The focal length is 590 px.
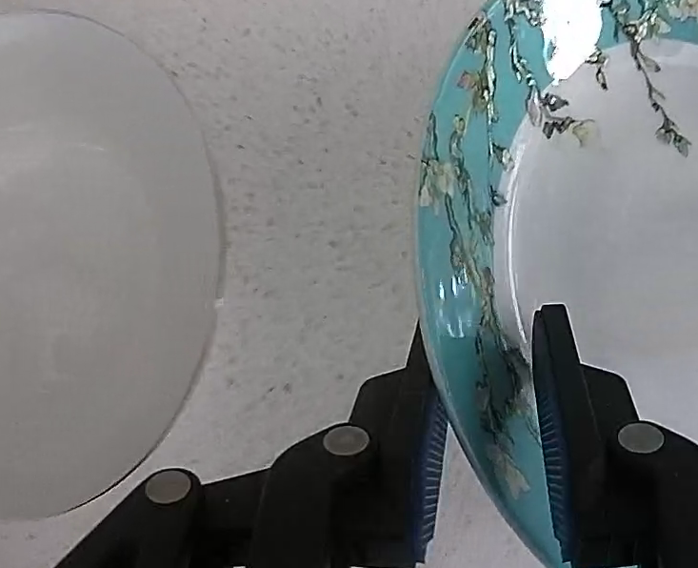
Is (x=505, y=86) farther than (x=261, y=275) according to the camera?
No

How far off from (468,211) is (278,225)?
0.367ft

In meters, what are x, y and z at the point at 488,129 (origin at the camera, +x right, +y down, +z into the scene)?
(0.032, -0.036, 0.130)

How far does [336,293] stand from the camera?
220 mm

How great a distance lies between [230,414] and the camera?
0.679ft

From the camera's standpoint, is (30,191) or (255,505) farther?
(30,191)

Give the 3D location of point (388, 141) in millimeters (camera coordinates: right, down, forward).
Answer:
(15, -58, 235)

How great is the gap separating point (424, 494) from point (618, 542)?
0.089 ft

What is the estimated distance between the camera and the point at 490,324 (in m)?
0.12

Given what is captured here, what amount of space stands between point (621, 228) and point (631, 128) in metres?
0.03

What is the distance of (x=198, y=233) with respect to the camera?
0.715ft

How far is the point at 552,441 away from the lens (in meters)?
0.09

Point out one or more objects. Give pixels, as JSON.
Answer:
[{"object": "speckled white countertop", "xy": [302, 100]}]

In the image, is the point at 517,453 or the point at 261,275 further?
the point at 261,275

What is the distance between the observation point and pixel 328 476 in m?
0.08

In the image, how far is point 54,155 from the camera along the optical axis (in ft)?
0.70

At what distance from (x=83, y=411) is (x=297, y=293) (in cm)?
9.4

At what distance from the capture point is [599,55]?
145 millimetres
